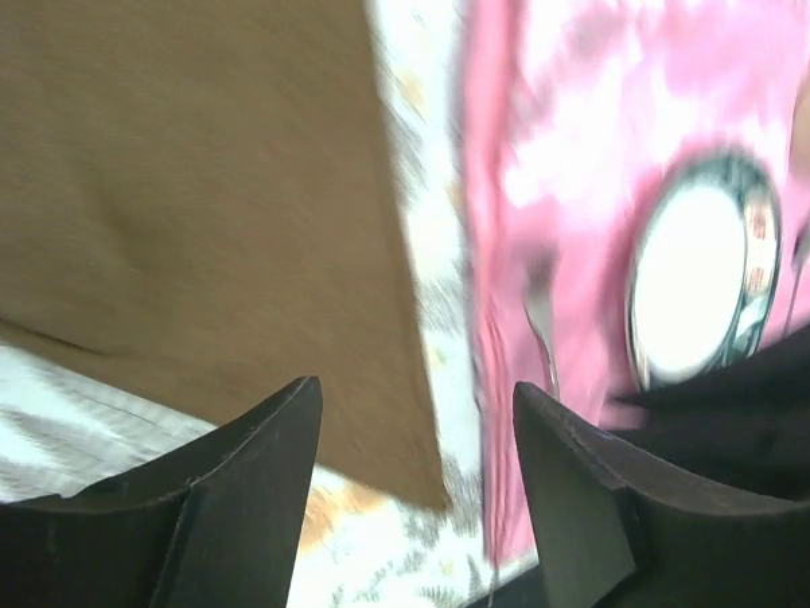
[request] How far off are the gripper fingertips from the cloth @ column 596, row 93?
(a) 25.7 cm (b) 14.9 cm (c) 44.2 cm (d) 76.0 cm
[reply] a
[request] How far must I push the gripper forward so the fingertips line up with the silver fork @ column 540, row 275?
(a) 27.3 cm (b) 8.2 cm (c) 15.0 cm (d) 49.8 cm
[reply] c
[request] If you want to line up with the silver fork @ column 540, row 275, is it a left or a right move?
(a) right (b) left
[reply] a
